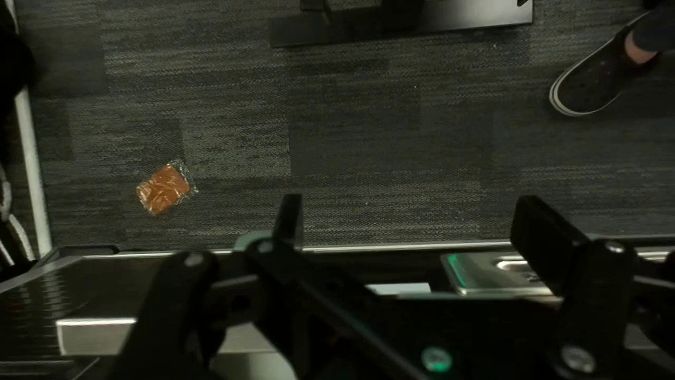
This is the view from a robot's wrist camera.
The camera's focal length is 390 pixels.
### Give me the depth of point 224,104. [m]
approximately 1.101 m

### Quick sanity check: the carpet @ 368,132 more than 2 m out from the camera? True or false? It may not be in the frame, in which case answer "none".
false

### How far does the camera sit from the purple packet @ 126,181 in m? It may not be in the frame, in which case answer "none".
none

### Say how far point 264,169 is from point 559,98. [m]
approximately 0.800 m

### At which pixel can you see an orange packet, and how far away, in m? It may not be in the frame, in which case answer "none".
163,189, 1.157 m

